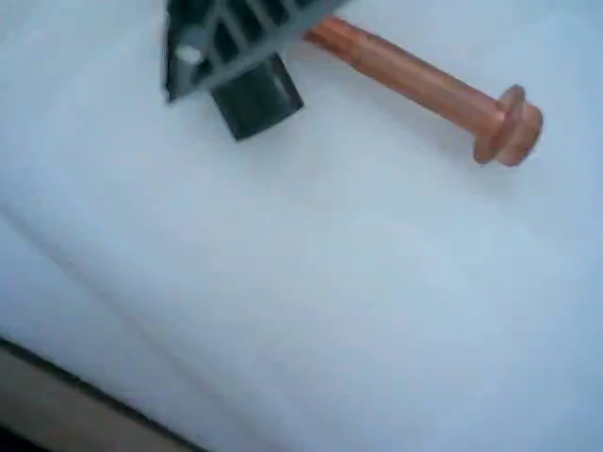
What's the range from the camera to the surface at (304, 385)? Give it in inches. 9 inches
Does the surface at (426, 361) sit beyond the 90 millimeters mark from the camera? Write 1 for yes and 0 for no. 1
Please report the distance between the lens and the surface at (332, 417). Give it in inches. 9 inches
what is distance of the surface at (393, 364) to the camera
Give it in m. 0.22 meters
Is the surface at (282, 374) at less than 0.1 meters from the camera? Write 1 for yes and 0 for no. 0
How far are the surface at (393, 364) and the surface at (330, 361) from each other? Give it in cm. 3 centimeters
